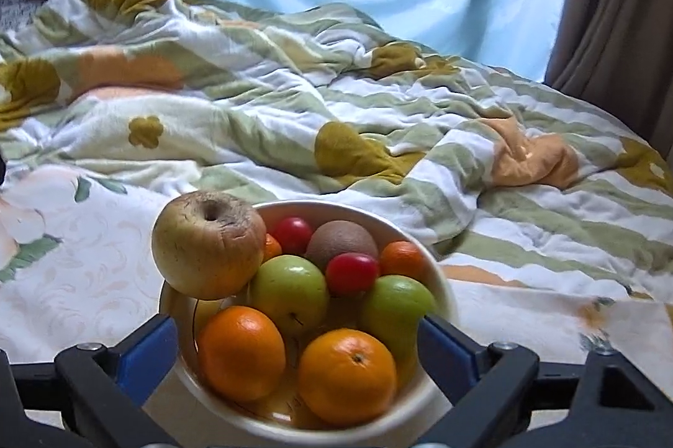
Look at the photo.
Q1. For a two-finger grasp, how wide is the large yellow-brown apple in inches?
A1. 2.7 inches

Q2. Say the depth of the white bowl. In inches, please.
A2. 9.8 inches

